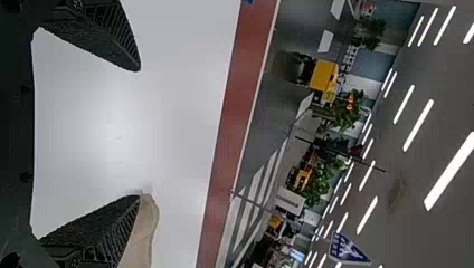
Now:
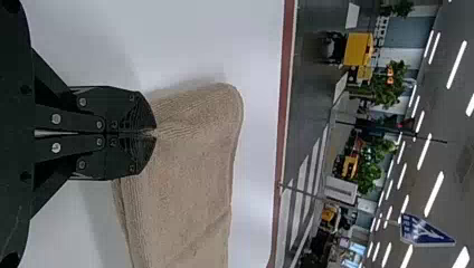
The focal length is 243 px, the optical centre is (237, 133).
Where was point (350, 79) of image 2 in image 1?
[315, 99]
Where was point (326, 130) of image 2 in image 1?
[285, 143]
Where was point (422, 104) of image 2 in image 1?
[372, 132]
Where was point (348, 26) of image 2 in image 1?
[320, 50]
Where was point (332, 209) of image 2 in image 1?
[279, 218]
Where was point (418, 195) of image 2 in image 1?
[355, 214]
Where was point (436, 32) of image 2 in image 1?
[394, 71]
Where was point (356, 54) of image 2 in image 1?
[321, 79]
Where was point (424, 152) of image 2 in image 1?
[366, 176]
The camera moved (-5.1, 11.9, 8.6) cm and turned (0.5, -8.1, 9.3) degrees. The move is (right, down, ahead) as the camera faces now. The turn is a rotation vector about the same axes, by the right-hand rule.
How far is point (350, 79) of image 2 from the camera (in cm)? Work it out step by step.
Match in image 1: (315, 99)
Lens distortion: small
With the camera's turn undone = (315, 99) rotated by (-0.5, 8.1, -9.3) degrees = (348, 84)
Disparity in y = 84 − 79 = 5 px, too small to triangulate
Depth ≈ 822.9 cm
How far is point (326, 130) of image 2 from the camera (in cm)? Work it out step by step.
Match in image 1: (285, 143)
Lens distortion: small
With the camera's turn undone = (285, 143) rotated by (-0.5, 8.1, -9.3) degrees = (323, 134)
Disparity in y = 134 − 130 = 4 px, too small to triangulate
Depth ≈ 648.9 cm
